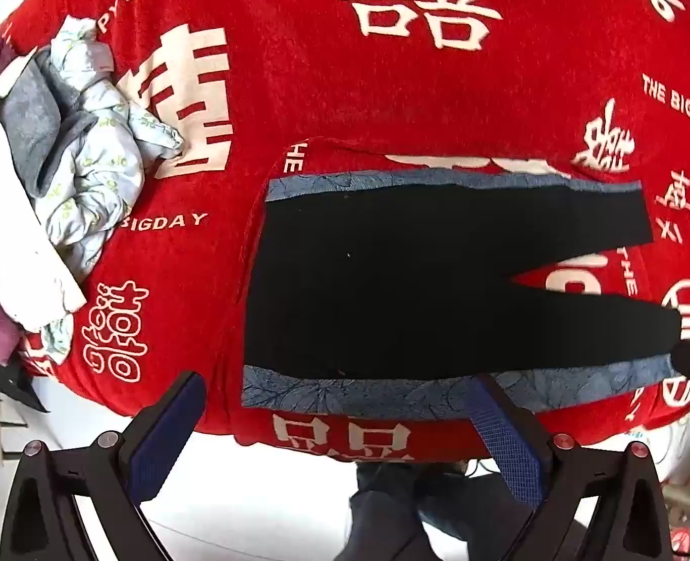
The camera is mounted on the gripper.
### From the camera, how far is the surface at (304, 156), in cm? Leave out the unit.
52.1

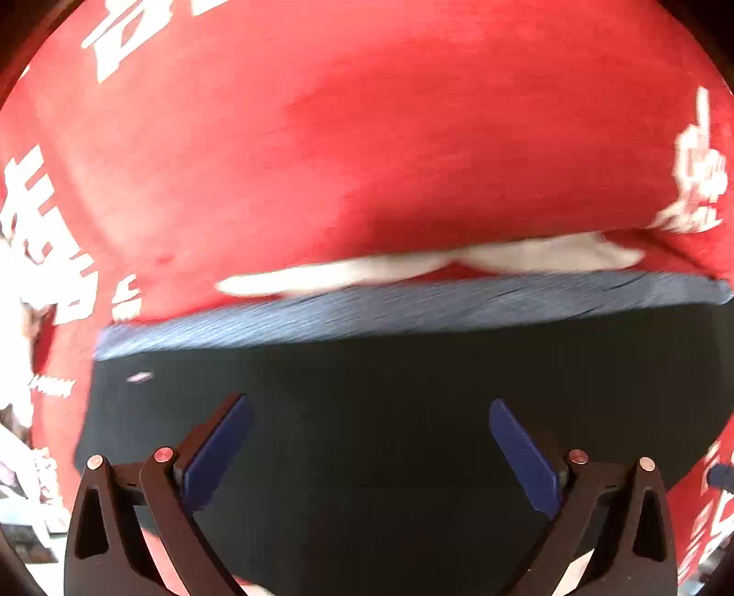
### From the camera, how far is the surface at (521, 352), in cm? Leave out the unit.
17.0

